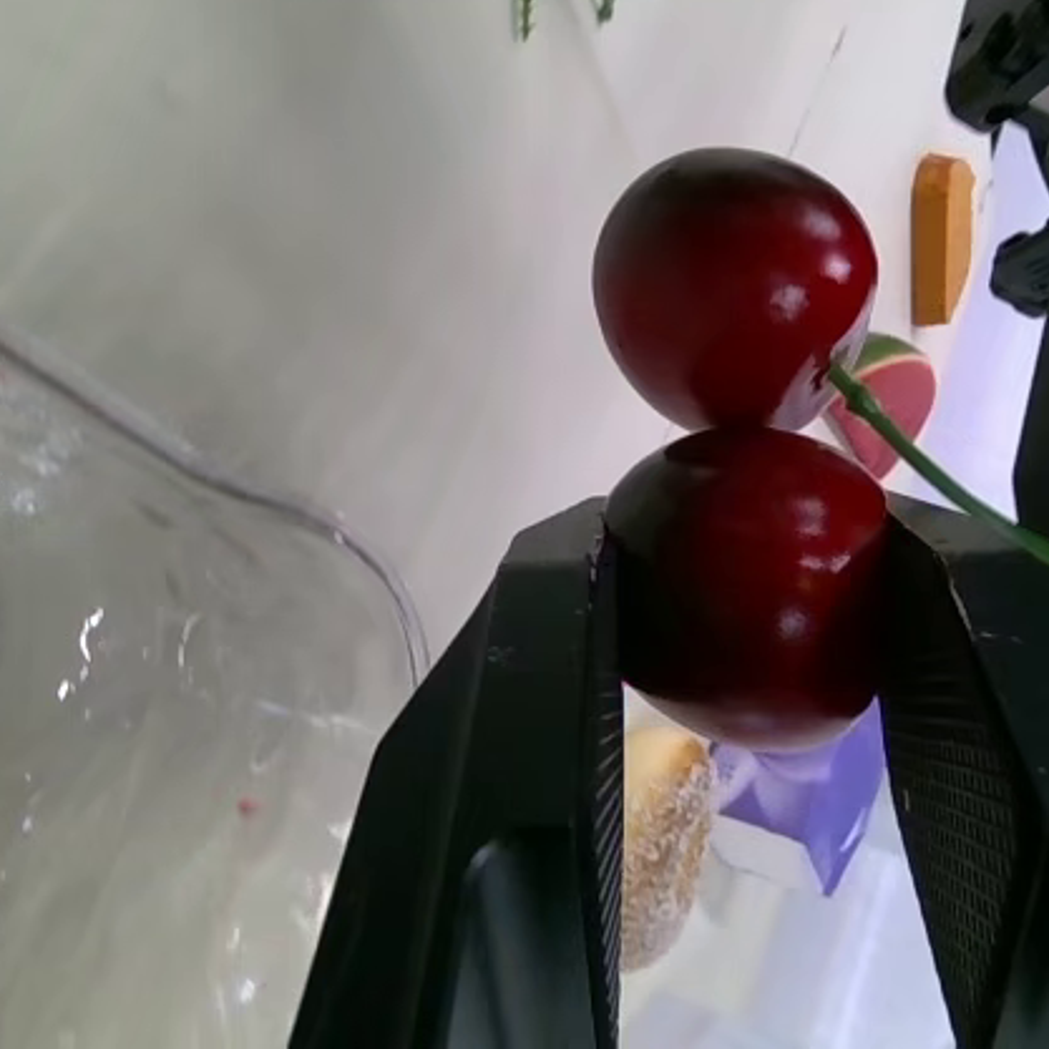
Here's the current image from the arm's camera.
**i wonder if the red cherry near (735, 267) is wider than 2 inches
Write 1 for yes and 0 for no.**
0

